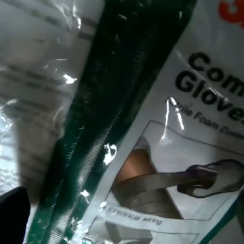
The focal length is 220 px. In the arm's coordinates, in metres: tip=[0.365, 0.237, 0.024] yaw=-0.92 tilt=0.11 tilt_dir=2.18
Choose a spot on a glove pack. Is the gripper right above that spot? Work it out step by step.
Glove pack: at (211, 116)
Spot straight below the gripper: (130, 193)
Gap right in the picture ≈ 0.029 m
Gap up in the picture ≈ 0.038 m
Picture right, in the arm's axes = (cos(yaw), sin(yaw)) = (cos(-0.92), sin(-0.92)) = (0.606, -0.796)
Picture up, in the arm's axes = (-sin(yaw), cos(yaw)) = (0.796, 0.606)
Move = gap right · picture right + gap up · picture up = 0.029 · (0.606, -0.796) + 0.038 · (0.796, 0.606) = (0.048, 0.000) m
New position = tip + move = (0.365, 0.237) + (0.048, 0.000) = (0.413, 0.237) m
Length of the move = √(0.048² + 0.000²) = 0.048 m
Lined up (within 0.02 m)? 0.048 ≥ 0.02, so no
